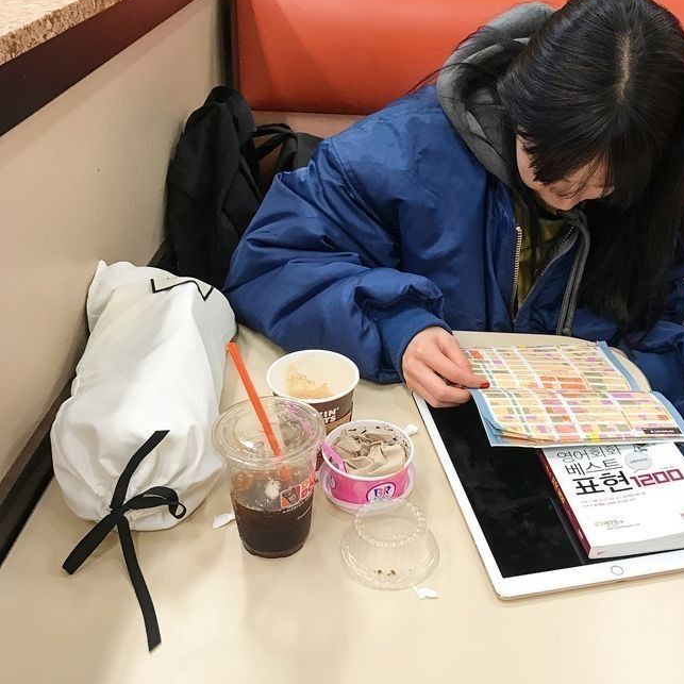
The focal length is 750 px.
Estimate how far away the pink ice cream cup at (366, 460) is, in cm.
80.3
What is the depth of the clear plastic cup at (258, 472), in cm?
73.0
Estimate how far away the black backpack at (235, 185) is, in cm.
135.7
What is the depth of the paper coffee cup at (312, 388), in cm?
88.2
